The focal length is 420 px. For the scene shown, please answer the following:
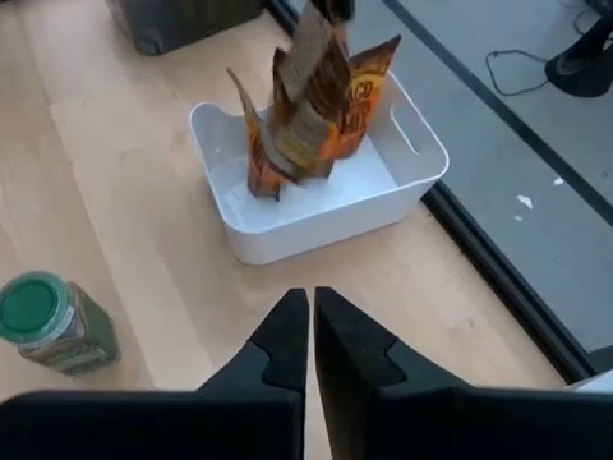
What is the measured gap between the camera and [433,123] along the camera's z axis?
1661 mm

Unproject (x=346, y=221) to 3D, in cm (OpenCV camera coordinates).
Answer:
(3.4, -0.7, 36.8)

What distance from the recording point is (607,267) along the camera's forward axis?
1430 millimetres

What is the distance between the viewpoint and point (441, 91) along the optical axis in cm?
175.1

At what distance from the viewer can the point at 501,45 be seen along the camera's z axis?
6.338ft

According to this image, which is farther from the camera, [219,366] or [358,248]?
[358,248]

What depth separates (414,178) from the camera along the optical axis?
0.40 metres

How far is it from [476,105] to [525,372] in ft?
5.21

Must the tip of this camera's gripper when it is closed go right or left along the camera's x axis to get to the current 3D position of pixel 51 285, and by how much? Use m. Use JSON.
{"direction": "left", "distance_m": 0.157}

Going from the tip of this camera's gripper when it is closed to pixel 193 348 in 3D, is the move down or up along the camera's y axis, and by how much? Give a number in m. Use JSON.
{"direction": "down", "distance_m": 0.079}

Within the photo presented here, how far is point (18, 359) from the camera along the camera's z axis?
31.4 cm

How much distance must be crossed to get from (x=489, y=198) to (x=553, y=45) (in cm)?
97.3

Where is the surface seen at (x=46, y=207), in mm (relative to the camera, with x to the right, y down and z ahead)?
(-252, -22, 379)

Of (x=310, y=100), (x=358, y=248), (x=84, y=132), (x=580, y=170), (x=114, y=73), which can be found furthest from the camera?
(x=580, y=170)

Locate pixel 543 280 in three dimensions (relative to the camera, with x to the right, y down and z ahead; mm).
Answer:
(746, 160, 1379)

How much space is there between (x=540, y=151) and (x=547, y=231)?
0.36 m

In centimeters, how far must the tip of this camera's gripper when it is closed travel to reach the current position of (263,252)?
24.6

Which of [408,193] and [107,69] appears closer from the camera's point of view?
[408,193]

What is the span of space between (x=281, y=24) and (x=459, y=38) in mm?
1676

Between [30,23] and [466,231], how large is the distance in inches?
22.70

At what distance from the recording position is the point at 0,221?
36.7 centimetres

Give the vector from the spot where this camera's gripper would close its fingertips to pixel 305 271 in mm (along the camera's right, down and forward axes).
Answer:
(-2, 19, 271)

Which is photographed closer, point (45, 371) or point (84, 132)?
point (45, 371)

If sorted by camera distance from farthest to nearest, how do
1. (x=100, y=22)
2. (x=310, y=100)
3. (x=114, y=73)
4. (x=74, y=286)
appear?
(x=100, y=22), (x=114, y=73), (x=74, y=286), (x=310, y=100)

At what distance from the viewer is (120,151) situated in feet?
1.38

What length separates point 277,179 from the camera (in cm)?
38.9

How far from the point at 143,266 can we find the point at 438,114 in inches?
61.35
